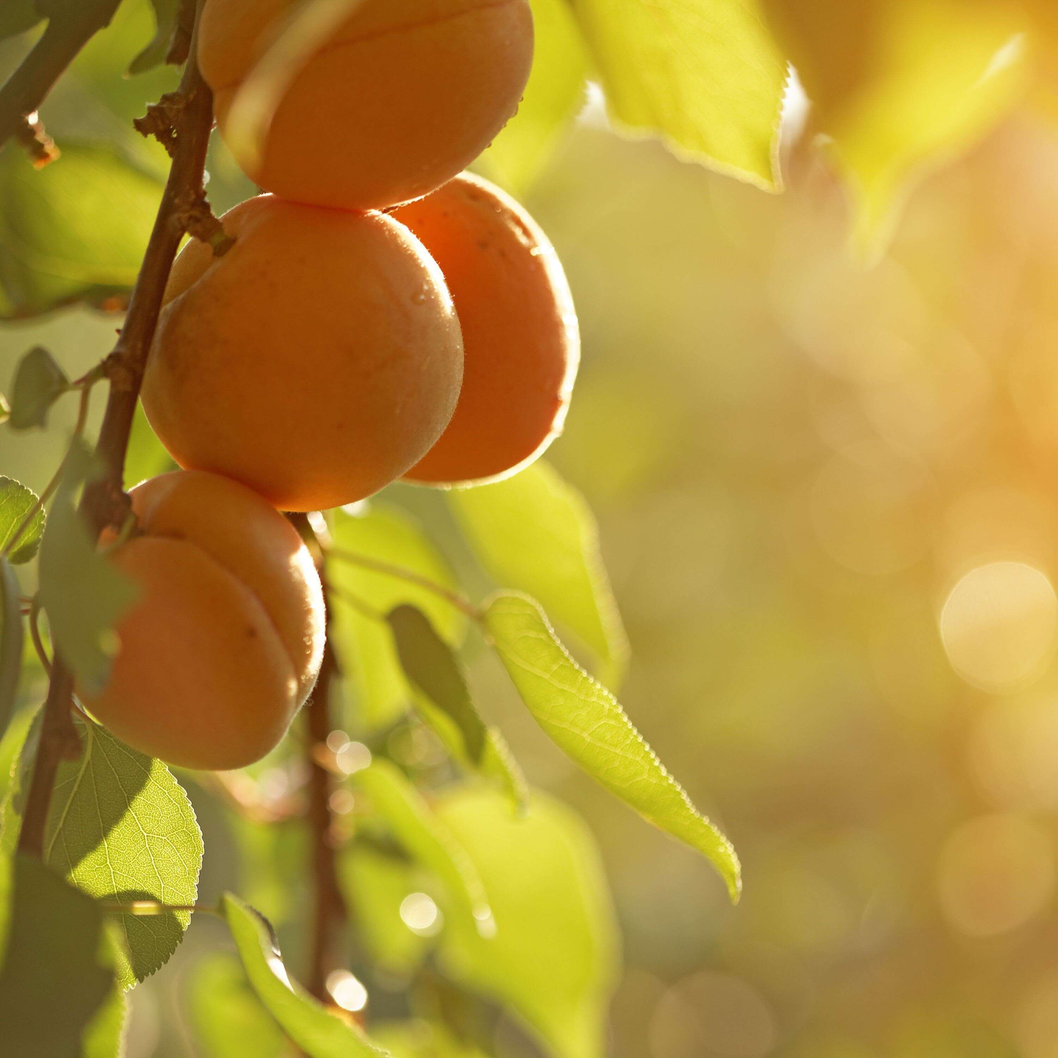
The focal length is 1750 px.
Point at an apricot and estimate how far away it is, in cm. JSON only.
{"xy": [304, 353], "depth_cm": 23.5}
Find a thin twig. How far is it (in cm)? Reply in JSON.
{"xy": [121, 417], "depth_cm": 23.4}
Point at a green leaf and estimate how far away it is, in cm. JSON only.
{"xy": [597, 729], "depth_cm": 27.8}
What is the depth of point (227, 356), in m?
0.235
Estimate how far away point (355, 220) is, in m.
0.245
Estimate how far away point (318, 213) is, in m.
0.244
